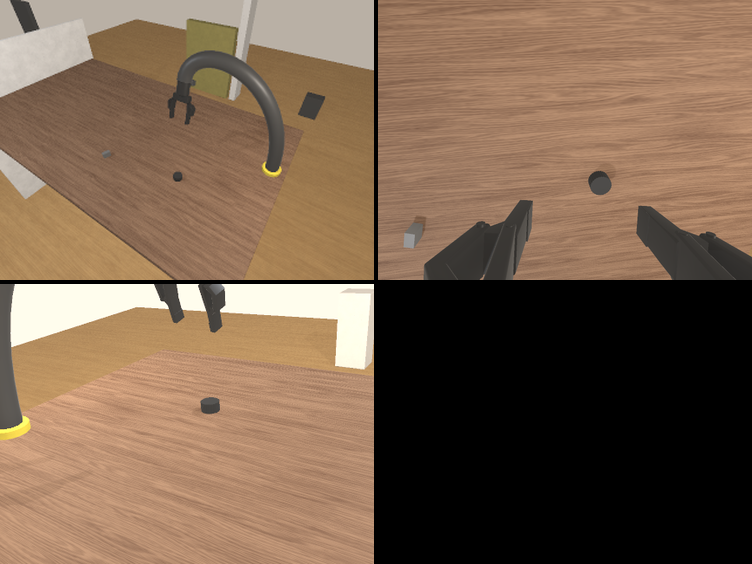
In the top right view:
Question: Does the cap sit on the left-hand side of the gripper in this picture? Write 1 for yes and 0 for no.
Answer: 0

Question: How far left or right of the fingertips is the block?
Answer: left by 31.0 centimeters

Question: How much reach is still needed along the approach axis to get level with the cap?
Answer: approx. 23.9 centimeters

